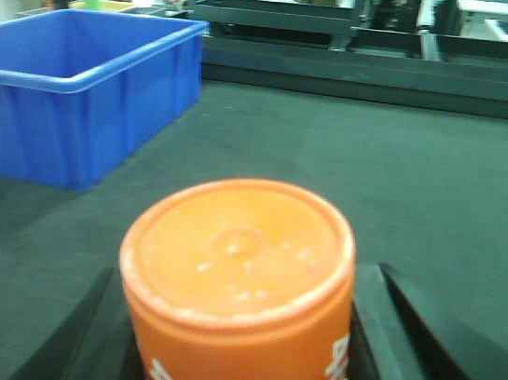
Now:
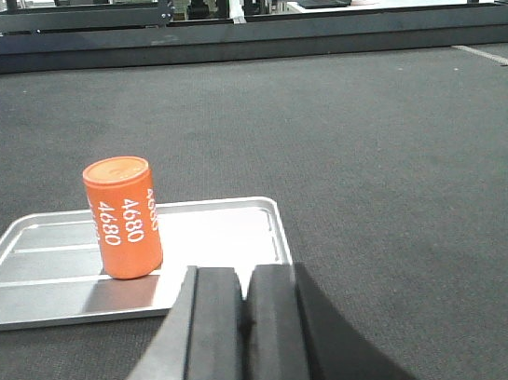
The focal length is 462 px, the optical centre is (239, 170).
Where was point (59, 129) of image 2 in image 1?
[256, 162]
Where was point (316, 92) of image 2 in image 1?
[502, 175]
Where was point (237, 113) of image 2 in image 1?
[415, 183]
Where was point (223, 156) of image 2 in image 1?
[397, 236]
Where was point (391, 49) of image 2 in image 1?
out of view
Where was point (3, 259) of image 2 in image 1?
hidden
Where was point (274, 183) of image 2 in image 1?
[443, 286]
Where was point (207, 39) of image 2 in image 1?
[397, 83]
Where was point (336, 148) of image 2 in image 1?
out of view
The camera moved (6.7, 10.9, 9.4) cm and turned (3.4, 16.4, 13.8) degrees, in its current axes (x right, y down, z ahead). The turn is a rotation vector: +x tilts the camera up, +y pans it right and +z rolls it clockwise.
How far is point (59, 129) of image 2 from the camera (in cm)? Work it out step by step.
Same point in image 1: (256, 162)
Lens distortion: small
With the camera's turn undone = (256, 162) rotated by (-3.4, -16.4, -13.8) degrees = (123, 202)
Shift in y = 202 − 129 = 73 px
Pixels from centre = 202 − 170 = 32 px
Depth = (focal length × move down − pixels from centre × move ahead) / shift = (462 × 10.9 − 32 × 9.4) / 73 = (5035.8 − 300.8) / 73 = 4735 / 73 = 64.9 cm
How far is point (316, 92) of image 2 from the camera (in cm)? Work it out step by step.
Same point in image 1: (502, 175)
Lens distortion: small
With the camera's turn undone = (502, 175) rotated by (-3.4, -16.4, -13.8) degrees = (346, 159)
Shift in y = 159 − 92 = 67 px
Pixels from centre = 159 − 170 = -11 px
Depth = (focal length × move down − pixels from centre × move ahead) / shift = (462 × 10.9 − (-11) × 9.4) / 67 = (5035.8 − (-103.4)) / 67 = 5139.2 / 67 = 76.7 cm
